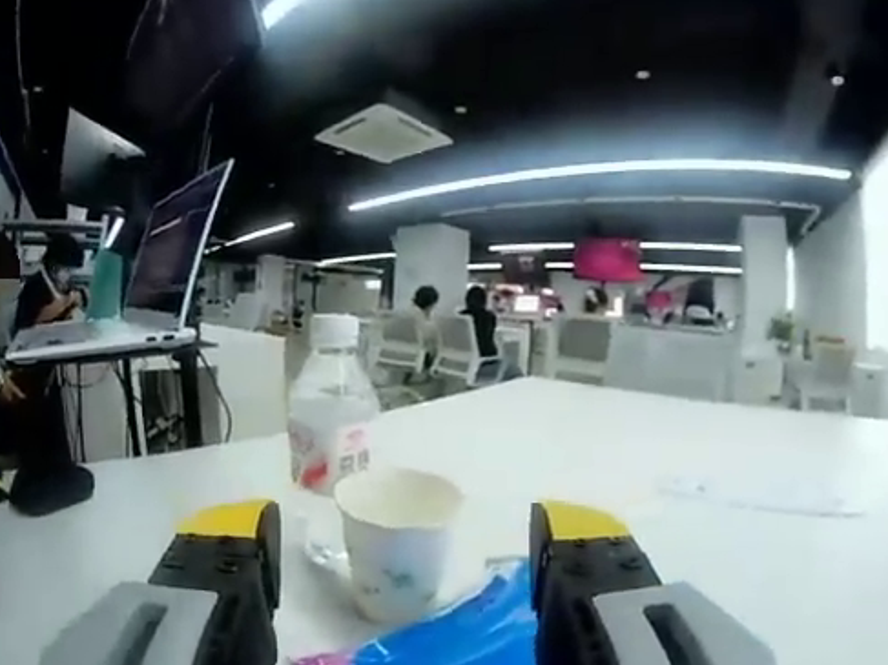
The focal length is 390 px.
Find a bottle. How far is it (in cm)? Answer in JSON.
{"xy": [330, 438], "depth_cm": 23.2}
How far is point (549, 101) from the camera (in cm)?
262.6
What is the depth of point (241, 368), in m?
1.90
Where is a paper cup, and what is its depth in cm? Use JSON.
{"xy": [398, 543], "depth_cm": 17.2}
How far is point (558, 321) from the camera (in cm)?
240.1
